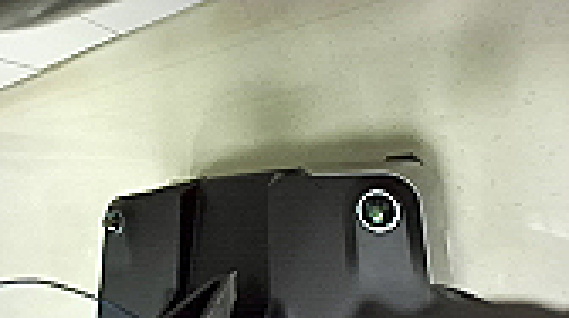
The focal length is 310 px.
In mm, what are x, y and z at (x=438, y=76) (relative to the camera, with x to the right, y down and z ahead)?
(325, -175, 643)

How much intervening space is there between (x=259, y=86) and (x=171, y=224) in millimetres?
437

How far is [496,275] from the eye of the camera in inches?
22.69

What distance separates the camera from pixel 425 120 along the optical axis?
64.9 cm

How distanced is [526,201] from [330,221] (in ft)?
1.322

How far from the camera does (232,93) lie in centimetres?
87.2

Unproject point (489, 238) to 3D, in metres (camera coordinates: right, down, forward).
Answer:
(0.393, 0.153, 0.584)

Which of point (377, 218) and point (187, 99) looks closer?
point (377, 218)

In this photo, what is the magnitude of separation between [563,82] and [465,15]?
8.66 inches

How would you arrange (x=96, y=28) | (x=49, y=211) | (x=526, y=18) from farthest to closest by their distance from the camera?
(x=49, y=211) → (x=96, y=28) → (x=526, y=18)

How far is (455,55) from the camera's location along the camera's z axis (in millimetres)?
631

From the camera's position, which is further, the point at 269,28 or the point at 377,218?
the point at 269,28

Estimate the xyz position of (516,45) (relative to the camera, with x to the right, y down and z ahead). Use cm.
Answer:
(44.8, -21.9, 58.8)

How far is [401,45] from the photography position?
67.9cm

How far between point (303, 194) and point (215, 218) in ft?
0.694

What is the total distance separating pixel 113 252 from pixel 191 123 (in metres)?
0.432

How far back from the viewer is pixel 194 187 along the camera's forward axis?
0.616 m

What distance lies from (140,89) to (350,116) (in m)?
0.744

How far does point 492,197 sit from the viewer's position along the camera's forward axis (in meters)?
0.586

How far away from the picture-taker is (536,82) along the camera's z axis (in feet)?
1.874

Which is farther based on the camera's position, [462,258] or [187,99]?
[187,99]

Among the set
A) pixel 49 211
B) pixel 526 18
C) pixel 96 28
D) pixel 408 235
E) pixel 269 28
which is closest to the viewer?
pixel 408 235

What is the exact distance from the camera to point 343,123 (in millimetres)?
728
